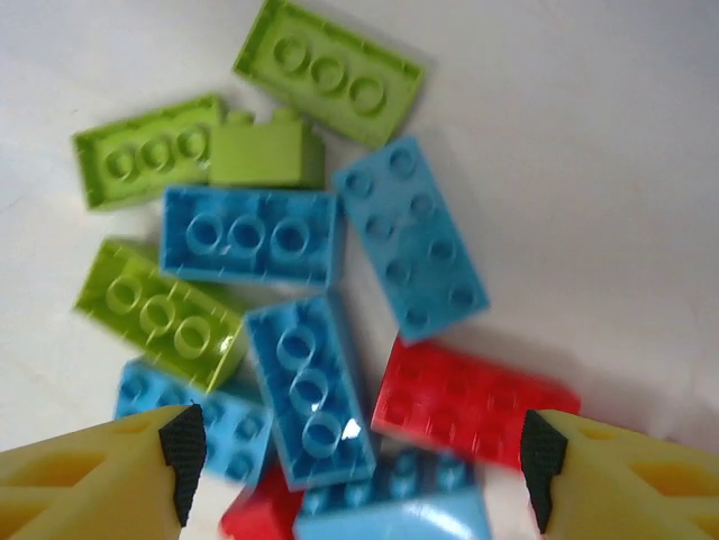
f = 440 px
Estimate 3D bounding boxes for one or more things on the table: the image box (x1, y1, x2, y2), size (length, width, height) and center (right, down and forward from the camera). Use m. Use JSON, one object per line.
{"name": "green toy brick", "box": [209, 108, 325, 189], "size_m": [0.033, 0.025, 0.031], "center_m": [-0.030, -0.041, 0.157]}

